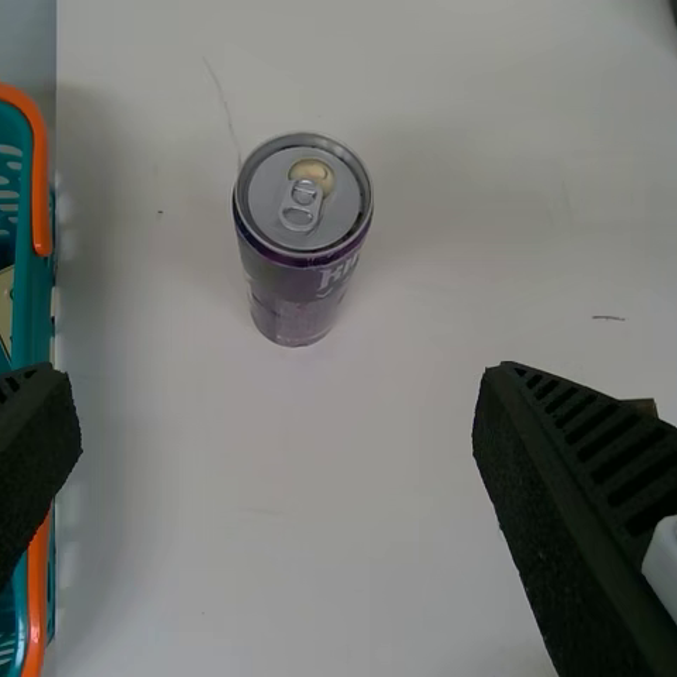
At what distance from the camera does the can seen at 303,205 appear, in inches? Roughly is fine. 9
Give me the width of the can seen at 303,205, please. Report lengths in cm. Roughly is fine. 5
